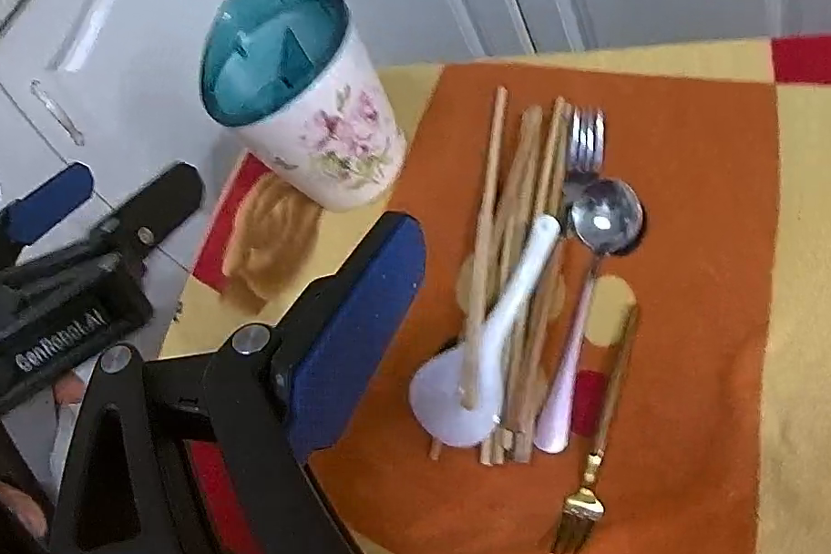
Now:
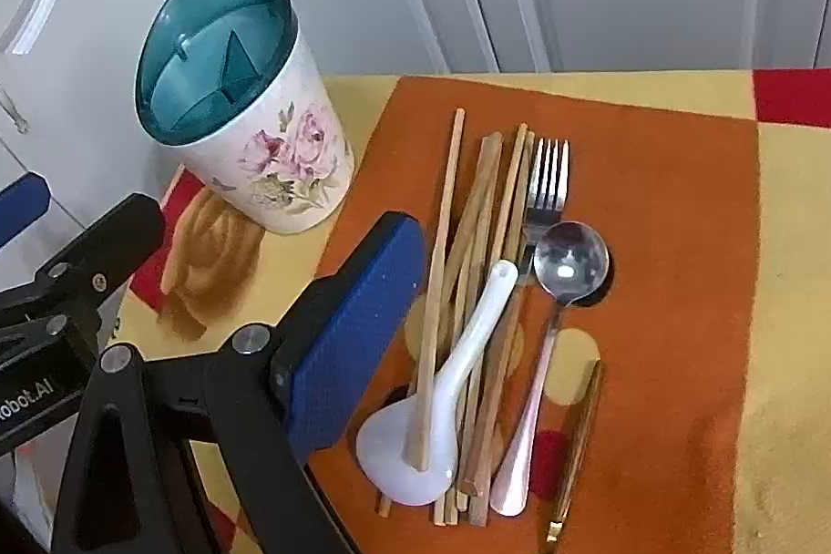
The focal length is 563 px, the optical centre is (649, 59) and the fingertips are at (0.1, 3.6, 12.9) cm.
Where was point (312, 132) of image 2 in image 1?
[366, 112]
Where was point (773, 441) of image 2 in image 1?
[796, 375]
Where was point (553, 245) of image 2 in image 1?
[590, 198]
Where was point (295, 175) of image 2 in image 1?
[352, 152]
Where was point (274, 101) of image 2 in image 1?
[331, 83]
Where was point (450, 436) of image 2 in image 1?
[497, 380]
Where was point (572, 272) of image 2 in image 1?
[608, 224]
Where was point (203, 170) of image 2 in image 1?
[266, 151]
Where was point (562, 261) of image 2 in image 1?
[599, 211]
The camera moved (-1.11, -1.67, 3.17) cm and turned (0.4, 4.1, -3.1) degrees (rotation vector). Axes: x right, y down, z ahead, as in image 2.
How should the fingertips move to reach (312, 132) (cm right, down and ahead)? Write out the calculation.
Same point in image 1: (366, 112)
Lens distortion: too large to triangulate
Depth ≈ 28.2 cm
Right of the camera ≈ -19.6 cm
Down from the camera ≈ 4.2 cm
From the fingertips = (right, down, depth) − fingertips = (-19.6, 4.2, 28.2) − (0.1, 3.6, 12.9) = (-19.7, 0.6, 15.3) cm
Between the fingers? no
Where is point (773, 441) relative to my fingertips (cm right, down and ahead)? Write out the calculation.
Same point in image 1: (796, 375)
Lens distortion: too large to triangulate
Depth ≈ 21.5 cm
Right of the camera ≈ 5.8 cm
Down from the camera ≈ 17.9 cm
From the fingertips = (right, down, depth) − fingertips = (5.8, 17.9, 21.5) − (0.1, 3.6, 12.9) = (5.7, 14.3, 8.6) cm
Between the fingers? no
